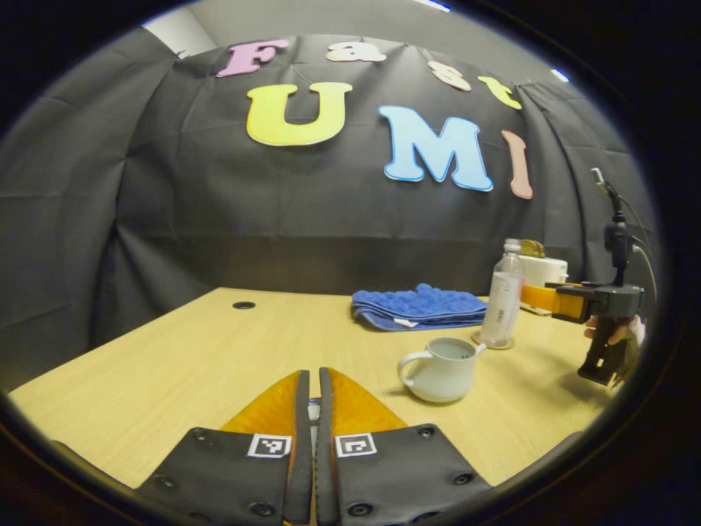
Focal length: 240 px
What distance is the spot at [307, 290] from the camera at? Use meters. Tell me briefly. The depth is 0.675 meters.
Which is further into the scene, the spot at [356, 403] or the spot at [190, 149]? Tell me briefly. The spot at [190, 149], I'd say.
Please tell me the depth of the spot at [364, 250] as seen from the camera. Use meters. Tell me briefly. That's 0.659 meters.
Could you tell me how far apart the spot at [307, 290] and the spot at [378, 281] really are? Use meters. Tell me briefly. Approximately 0.211 meters.
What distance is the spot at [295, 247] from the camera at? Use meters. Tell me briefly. The camera is 0.637 meters from the spot at [295, 247].
